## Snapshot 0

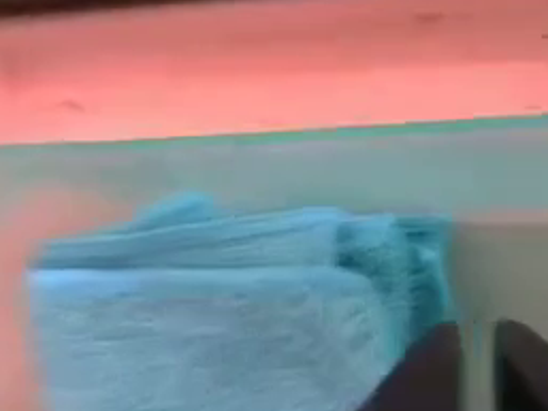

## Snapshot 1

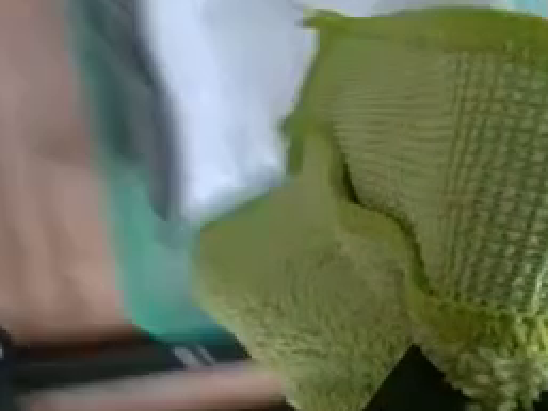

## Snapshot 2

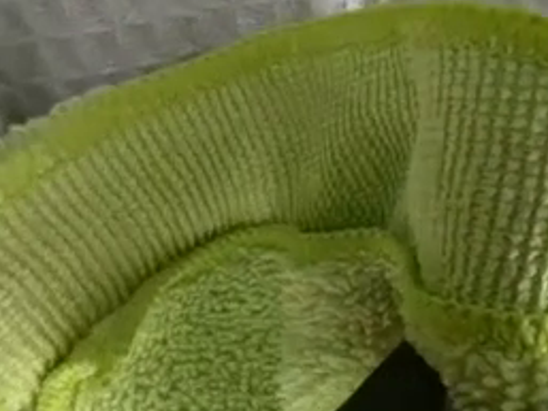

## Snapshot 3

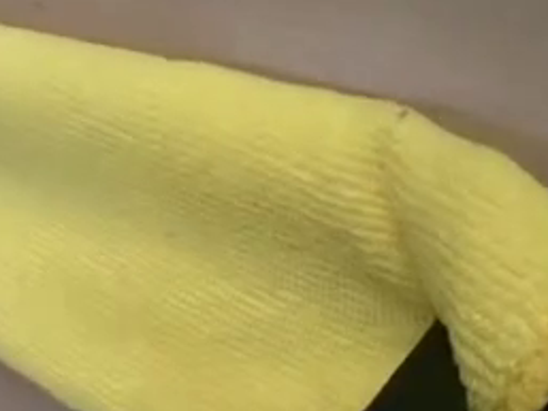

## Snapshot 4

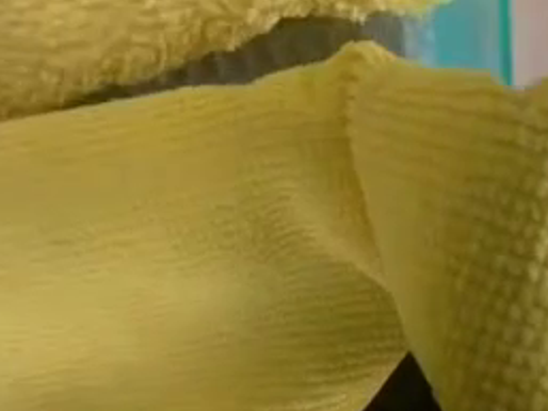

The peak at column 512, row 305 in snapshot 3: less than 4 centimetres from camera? no
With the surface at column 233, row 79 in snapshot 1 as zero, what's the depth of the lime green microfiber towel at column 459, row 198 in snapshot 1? -23 centimetres
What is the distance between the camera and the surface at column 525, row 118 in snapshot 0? 18 centimetres
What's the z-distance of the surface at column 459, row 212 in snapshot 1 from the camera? 8 centimetres
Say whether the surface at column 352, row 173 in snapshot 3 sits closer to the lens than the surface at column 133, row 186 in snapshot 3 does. yes
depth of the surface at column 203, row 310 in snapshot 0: 18 centimetres
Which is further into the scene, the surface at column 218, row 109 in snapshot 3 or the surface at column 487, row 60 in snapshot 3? the surface at column 218, row 109 in snapshot 3
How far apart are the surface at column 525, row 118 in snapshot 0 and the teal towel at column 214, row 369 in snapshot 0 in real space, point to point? 10 centimetres
